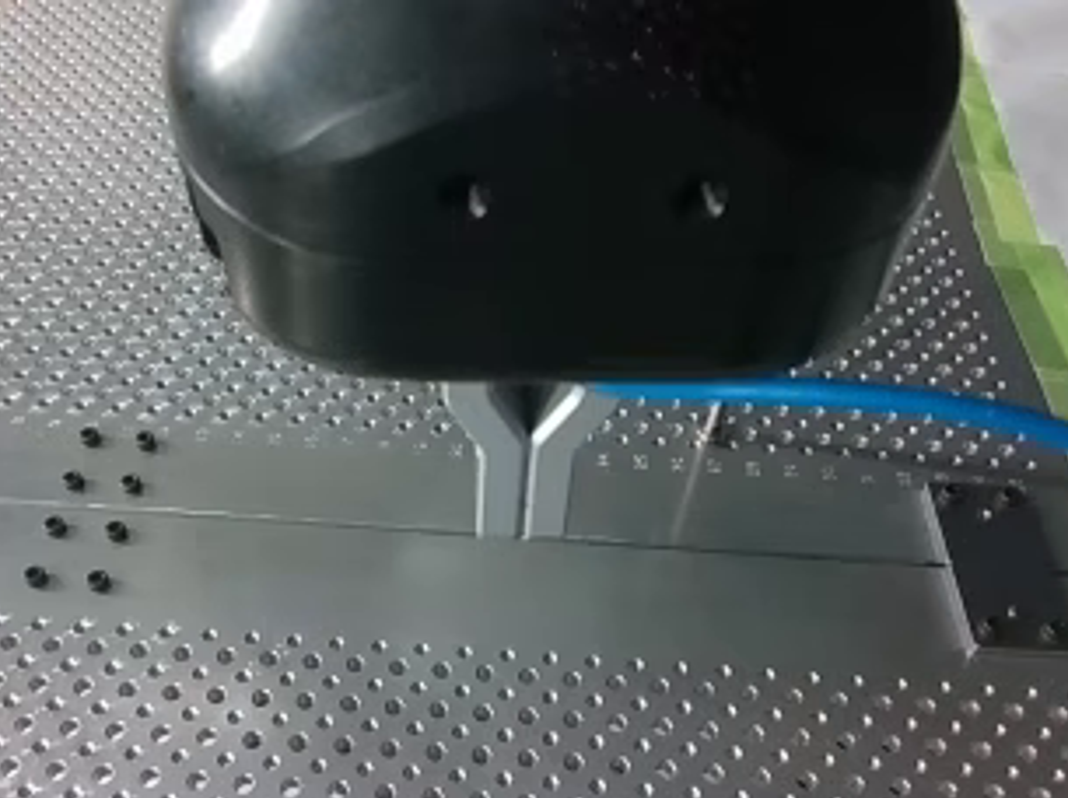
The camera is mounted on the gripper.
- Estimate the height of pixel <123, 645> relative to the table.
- It's 0 mm up.
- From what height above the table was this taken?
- The camera is at 436 mm.
